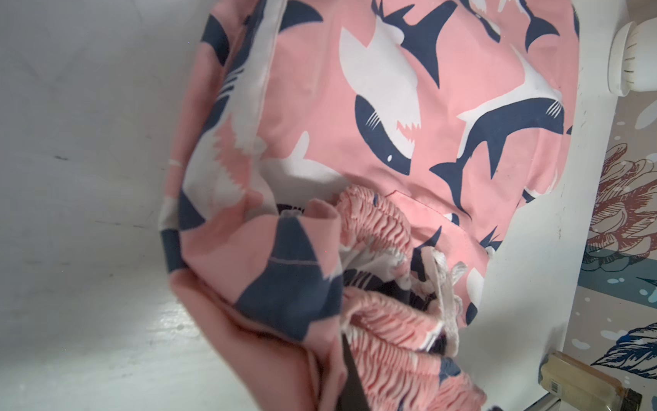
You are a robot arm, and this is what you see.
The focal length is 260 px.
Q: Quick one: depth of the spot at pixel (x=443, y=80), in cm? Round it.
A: 16 centimeters.
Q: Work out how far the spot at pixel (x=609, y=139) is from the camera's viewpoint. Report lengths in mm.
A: That's 560 millimeters.
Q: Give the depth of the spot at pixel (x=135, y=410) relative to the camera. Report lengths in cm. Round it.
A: 11 centimeters or so.
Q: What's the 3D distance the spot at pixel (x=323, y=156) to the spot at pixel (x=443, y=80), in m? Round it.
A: About 0.10 meters.
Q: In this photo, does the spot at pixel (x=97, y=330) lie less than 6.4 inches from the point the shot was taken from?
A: Yes
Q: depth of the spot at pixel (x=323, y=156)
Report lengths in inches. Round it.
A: The spot at pixel (x=323, y=156) sits about 5 inches away.
